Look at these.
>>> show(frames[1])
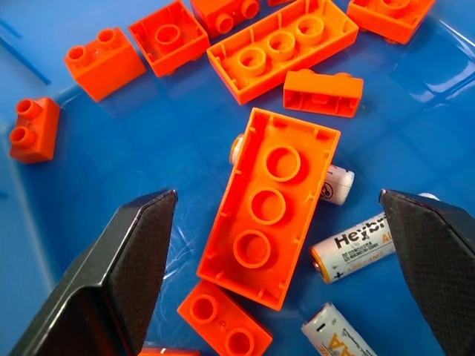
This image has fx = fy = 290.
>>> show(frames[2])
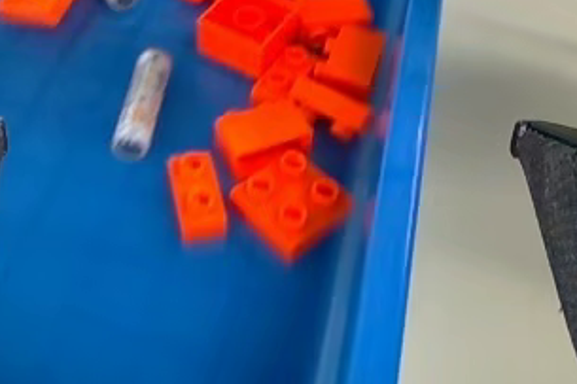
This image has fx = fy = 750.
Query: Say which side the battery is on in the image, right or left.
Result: left
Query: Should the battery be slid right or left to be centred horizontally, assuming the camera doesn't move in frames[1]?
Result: left
